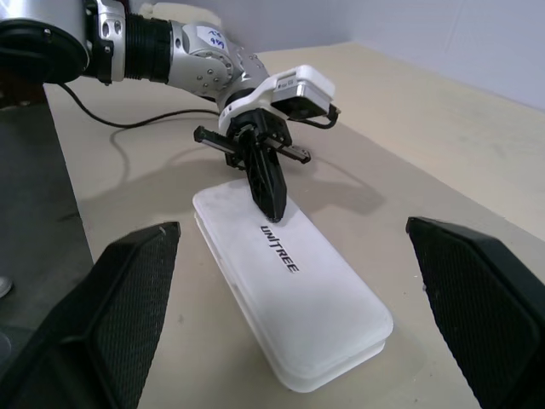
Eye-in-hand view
**Question:** Can you measure the small dark lettering at (280, 247) to the spot at (107, 178) (cm)?
**Answer:** 22.8 cm.

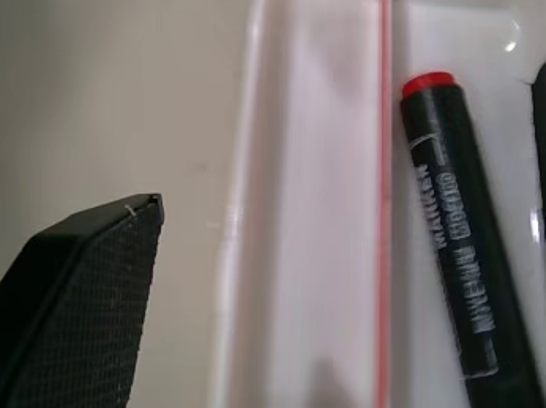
**Question:** Can you measure the spot at (351, 133) to the spot at (216, 293) (cm)?
**Answer:** 6.1 cm.

